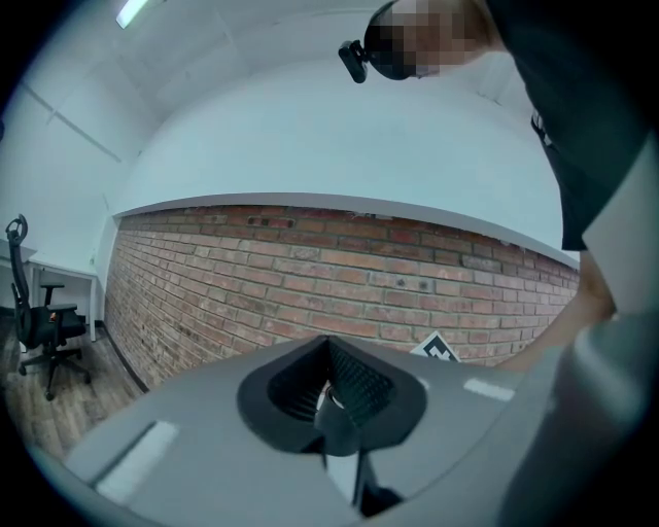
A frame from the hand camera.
Estimate the true distance between the spot at (x=418, y=320) and the spot at (x=347, y=274). [mm]
=> Approx. 296 millimetres
Answer this for the image: the spot at (x=288, y=225) closer to the camera than the spot at (x=409, y=328)? Return a boolean.
=> False
Along the viewing direction, how far away is the spot at (x=418, y=320) in mm?
=> Approx. 469 millimetres
Quick one: depth of the spot at (x=198, y=274) in mm?
=> Approx. 616 millimetres
